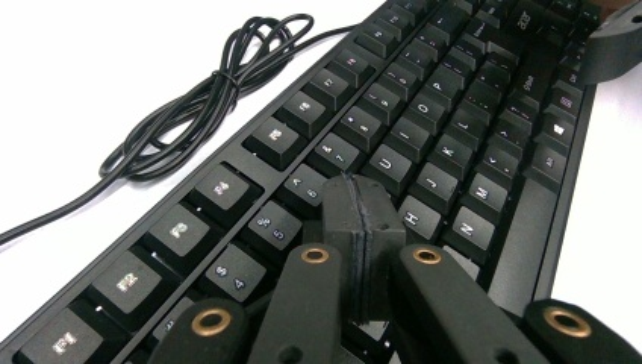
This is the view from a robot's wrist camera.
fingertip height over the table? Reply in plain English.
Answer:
The fingertips are 2.2 centimeters off the table.
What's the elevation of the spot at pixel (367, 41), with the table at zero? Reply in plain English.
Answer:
Measured up from the table, the spot at pixel (367, 41) is at 1.9 centimeters.
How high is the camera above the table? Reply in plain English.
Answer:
The lens's height over the table is 12.0 centimeters.
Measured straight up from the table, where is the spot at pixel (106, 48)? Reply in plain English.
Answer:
Measured up from the table, the spot at pixel (106, 48) is at 0.0 centimeters.
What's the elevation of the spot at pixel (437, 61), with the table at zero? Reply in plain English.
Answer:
The spot at pixel (437, 61) is 1.7 centimeters above the table.
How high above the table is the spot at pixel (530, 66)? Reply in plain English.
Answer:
Measured up from the table, the spot at pixel (530, 66) is at 1.6 centimeters.
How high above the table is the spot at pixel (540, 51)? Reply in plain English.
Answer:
The spot at pixel (540, 51) is 1.5 centimeters above the table.
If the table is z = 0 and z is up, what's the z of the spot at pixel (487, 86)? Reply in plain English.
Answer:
The spot at pixel (487, 86) is 1.8 centimeters above the table.
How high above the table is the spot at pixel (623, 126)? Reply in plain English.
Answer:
Measured up from the table, the spot at pixel (623, 126) is at 0.0 centimeters.
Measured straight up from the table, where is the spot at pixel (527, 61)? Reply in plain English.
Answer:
Measured up from the table, the spot at pixel (527, 61) is at 1.6 centimeters.
